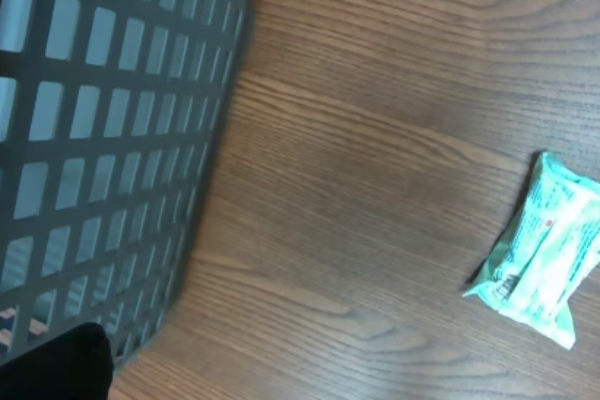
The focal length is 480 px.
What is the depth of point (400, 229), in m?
0.386
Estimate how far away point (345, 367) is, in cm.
41.0
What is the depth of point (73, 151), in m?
0.226
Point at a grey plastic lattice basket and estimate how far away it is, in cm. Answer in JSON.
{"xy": [75, 72], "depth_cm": 20.9}
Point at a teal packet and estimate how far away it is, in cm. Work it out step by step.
Location: (568, 227)
Edge pixels: (519, 320), (592, 182)
Size in the image = √((592 − 519)² + (320 − 182)²) = 156 px
Actual size ≈ 11.5 cm
Distance from the camera = focal length × actual size ÷ size in the image = 480 × 11.5 ÷ 156 = 35.4 cm
